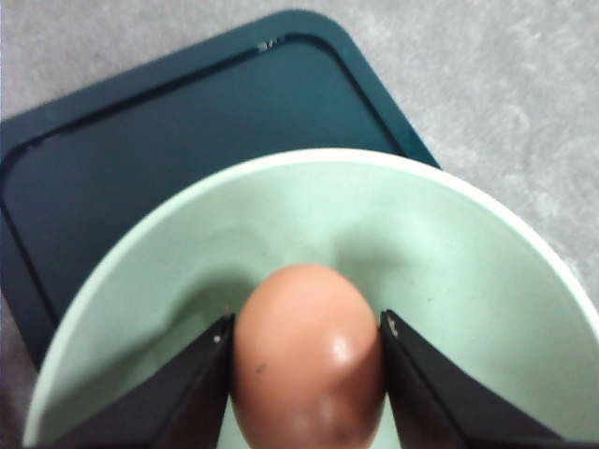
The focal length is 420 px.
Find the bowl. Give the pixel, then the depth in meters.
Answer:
(449,253), 0.132 meters

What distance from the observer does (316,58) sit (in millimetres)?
192

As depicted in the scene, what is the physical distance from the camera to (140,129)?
17.2 centimetres

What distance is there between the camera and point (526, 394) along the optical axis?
125mm

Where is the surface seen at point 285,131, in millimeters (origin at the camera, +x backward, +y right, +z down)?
(-180, -11, -39)

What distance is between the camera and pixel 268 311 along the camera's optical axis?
0.10m

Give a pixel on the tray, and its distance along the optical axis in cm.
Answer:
[188,131], 17.4 cm

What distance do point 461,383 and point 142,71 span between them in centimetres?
16.3

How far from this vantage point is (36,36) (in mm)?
182

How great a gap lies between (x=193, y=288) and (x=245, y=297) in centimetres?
2.5

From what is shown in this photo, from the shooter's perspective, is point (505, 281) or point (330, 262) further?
point (330, 262)

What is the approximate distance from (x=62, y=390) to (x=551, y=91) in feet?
0.75

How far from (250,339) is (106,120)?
118 mm

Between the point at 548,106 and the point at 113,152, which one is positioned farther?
the point at 548,106

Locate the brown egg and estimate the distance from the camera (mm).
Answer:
(309,366), 95 mm

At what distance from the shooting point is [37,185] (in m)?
0.16

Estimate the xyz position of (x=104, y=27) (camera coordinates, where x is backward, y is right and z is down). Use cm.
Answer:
(-18.7, -9.1, -8.6)

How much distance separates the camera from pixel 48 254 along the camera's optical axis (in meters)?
0.15

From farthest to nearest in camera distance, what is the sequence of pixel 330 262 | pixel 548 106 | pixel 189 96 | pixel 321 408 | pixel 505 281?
pixel 548 106
pixel 189 96
pixel 330 262
pixel 505 281
pixel 321 408

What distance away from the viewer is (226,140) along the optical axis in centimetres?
17.5
